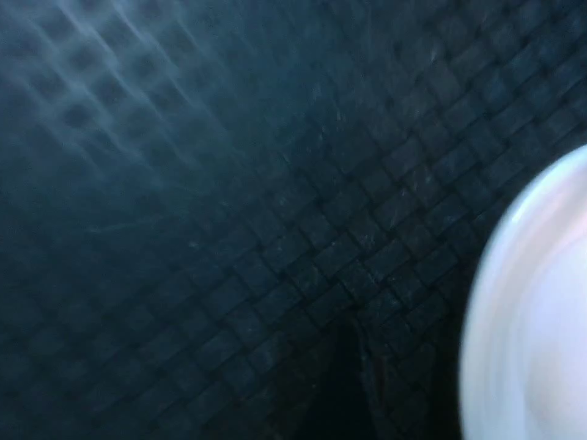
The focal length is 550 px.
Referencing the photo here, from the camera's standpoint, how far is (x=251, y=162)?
159 mm

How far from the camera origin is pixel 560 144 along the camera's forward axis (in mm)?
171

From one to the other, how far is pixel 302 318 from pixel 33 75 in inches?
3.98

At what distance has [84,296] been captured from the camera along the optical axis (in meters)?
0.155

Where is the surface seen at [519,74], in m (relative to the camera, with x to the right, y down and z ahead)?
(0.068, -0.044, 0.168)

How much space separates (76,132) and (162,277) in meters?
0.046

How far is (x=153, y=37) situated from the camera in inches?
6.01

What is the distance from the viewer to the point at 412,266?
6.65 inches

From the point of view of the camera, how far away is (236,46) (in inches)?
6.17

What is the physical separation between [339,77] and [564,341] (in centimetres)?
10.8

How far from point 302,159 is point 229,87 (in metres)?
0.029

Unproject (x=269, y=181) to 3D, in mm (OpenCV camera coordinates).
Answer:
(-7, -11, 160)

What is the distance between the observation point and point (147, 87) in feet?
0.504

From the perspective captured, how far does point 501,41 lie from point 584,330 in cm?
9.3

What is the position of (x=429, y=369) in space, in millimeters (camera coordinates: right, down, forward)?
(42, 47, 172)

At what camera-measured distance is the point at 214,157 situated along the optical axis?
158 mm

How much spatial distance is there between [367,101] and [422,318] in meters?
0.068

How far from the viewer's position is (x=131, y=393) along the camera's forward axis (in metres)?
0.158
